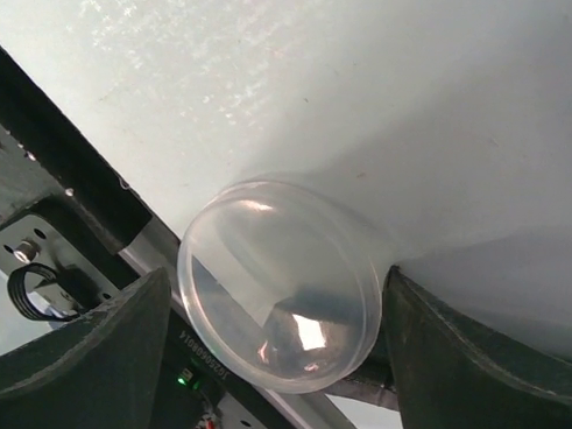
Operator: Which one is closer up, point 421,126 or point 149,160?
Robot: point 421,126
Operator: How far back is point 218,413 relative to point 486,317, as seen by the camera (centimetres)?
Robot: ~13.2 cm
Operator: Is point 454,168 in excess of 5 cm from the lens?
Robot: yes
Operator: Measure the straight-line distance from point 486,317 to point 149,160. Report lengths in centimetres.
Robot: ~11.2 cm
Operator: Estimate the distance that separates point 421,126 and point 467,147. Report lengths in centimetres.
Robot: ~1.1 cm
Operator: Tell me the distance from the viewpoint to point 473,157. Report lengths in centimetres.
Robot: ~11.0 cm
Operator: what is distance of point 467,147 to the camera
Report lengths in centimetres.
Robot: ~10.9 cm
